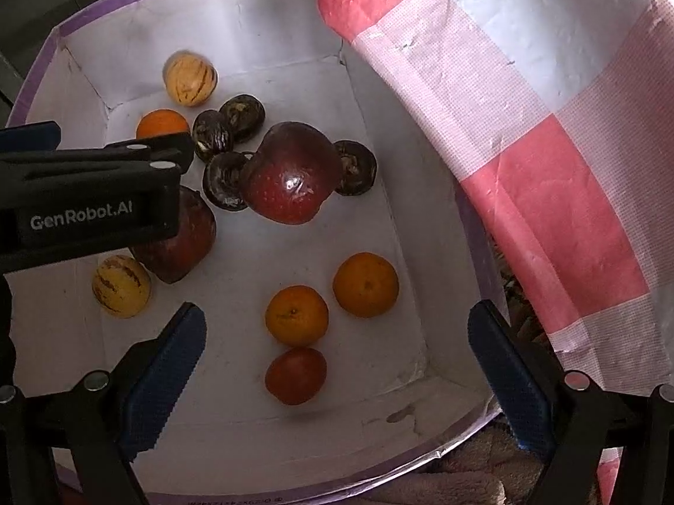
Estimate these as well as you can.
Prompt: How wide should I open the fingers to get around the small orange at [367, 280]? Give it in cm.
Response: 4.3 cm.

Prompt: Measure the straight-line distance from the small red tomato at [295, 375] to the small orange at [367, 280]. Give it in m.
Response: 0.076 m.

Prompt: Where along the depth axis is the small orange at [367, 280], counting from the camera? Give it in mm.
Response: 226 mm.

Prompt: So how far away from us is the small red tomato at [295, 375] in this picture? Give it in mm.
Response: 205 mm.

